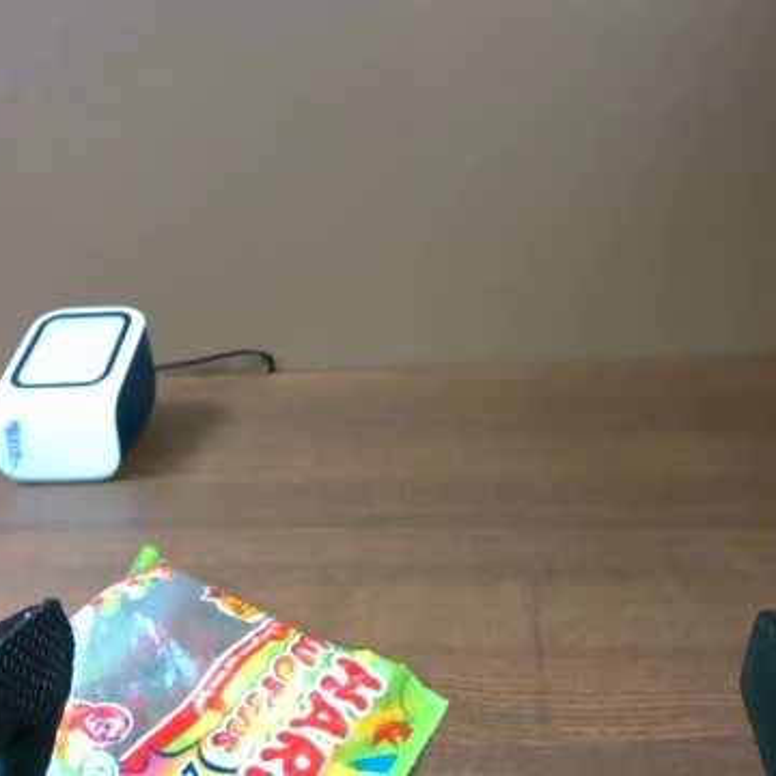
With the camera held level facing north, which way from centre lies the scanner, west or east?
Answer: west
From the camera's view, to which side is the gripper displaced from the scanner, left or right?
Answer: right
